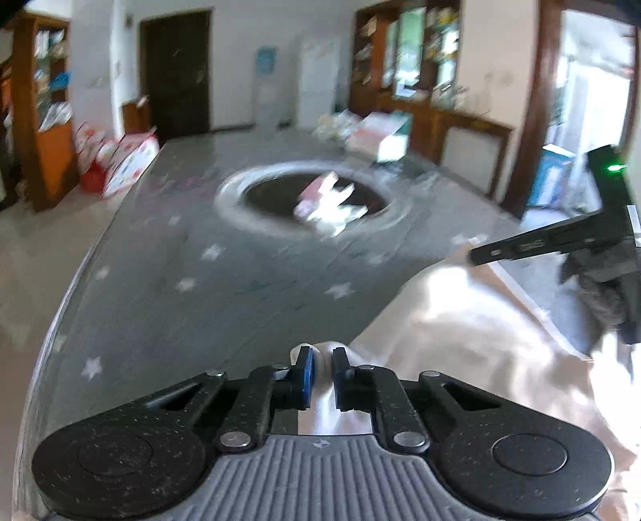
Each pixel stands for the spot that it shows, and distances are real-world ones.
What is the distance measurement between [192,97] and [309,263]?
4.08 m

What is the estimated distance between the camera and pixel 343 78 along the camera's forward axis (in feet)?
11.38

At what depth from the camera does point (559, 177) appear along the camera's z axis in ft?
7.04

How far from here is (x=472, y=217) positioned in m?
0.43

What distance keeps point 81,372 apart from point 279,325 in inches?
6.99

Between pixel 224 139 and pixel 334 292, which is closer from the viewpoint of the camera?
pixel 334 292

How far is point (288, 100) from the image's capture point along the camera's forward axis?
3508 mm

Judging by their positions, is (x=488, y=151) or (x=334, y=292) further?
(x=488, y=151)

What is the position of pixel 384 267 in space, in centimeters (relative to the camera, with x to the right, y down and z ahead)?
(6.5, -1.4, 31.0)

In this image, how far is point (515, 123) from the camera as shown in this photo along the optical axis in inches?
61.34

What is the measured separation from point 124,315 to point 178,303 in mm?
56

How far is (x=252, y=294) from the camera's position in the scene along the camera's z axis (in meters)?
0.27

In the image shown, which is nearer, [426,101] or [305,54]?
[426,101]

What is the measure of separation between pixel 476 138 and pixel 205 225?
2334mm

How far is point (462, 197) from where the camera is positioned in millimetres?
501

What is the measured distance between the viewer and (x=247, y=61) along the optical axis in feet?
10.00

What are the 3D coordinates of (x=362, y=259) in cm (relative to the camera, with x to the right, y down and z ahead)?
(4.3, -2.2, 31.8)
